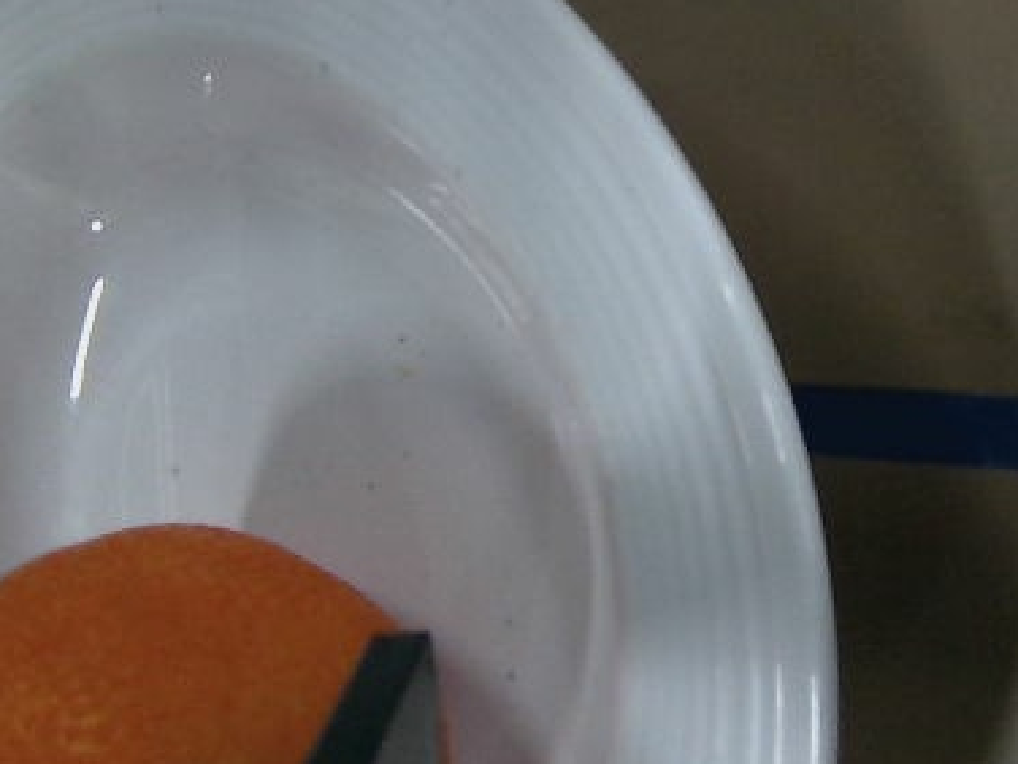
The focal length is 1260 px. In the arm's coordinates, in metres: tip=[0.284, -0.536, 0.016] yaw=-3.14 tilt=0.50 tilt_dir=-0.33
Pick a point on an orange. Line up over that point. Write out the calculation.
Orange: at (158, 667)
Where the gripper would land: (783, 662)
Offset right in the picture ≈ -0.071 m
Offset up in the picture ≈ 0.001 m
Picture right, in the arm's axes = (cos(yaw), sin(yaw)) = (cos(-3.14), sin(-3.14)) = (-1.000, -0.002)
Picture up, in the arm's axes = (-sin(yaw), cos(yaw)) = (0.002, -1.000)
Move = offset right × picture right + offset up × picture up = -0.071 × (-1.000, -0.002) + 0.001 × (0.002, -1.000) = (0.071, -0.001) m
Goal = tip + move = (0.284, -0.536) + (0.071, -0.001) = (0.355, -0.537) m
Distance to move = √(0.071² + (-0.001)²) = 0.071 m
Lined up before moving (within 0.02 m)? 0.071 ≥ 0.02, so no
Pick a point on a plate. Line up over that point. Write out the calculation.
Plate: at (242, 201)
Where the gripper would land: (783, 662)
Offset right in the picture ≈ -0.097 m
Offset up in the picture ≈ 0.063 m
Picture right, in the arm's axes = (cos(yaw), sin(yaw)) = (cos(-3.14), sin(-3.14)) = (-1.000, -0.002)
Picture up, in the arm's axes = (-sin(yaw), cos(yaw)) = (0.002, -1.000)
Move = offset right × picture right + offset up × picture up = -0.097 × (-1.000, -0.002) + 0.063 × (0.002, -1.000) = (0.097, -0.063) m
Goal = tip + move = (0.284, -0.536) + (0.097, -0.063) = (0.381, -0.599) m
Distance to move = √(0.097² + (-0.063)²) = 0.116 m
Lined up before moving (within 0.02 m)? 0.116 ≥ 0.02, so no
